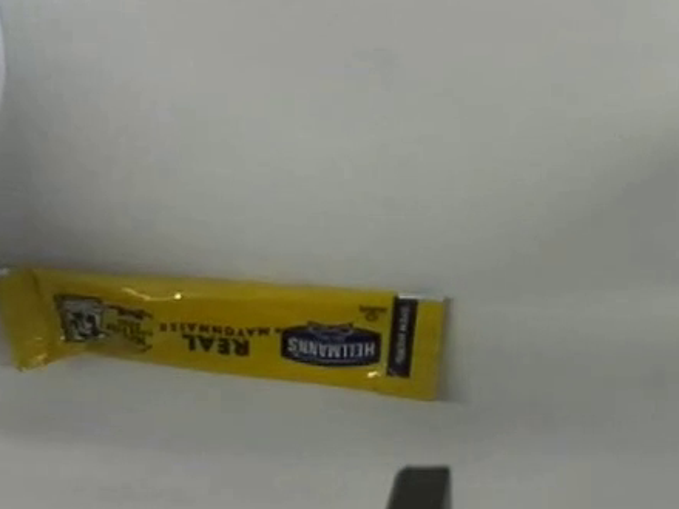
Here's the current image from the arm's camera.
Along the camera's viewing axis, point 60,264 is 12 inches out.
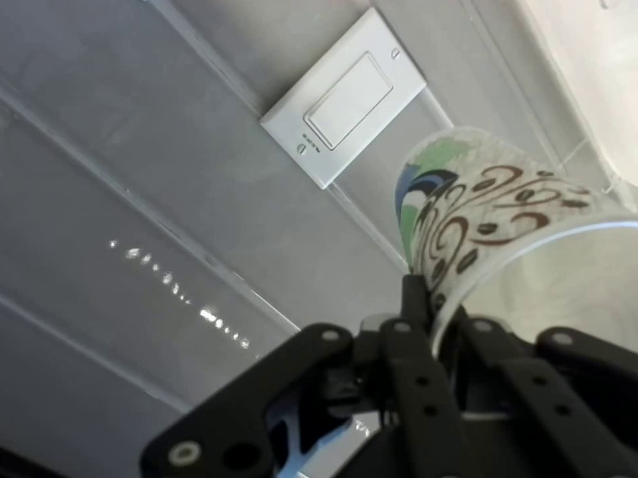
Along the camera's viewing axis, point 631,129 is 14 inches out.
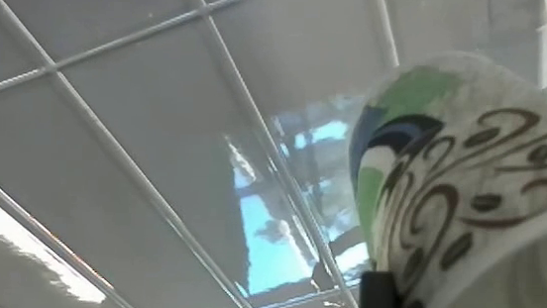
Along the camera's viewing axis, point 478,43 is 20 inches out.
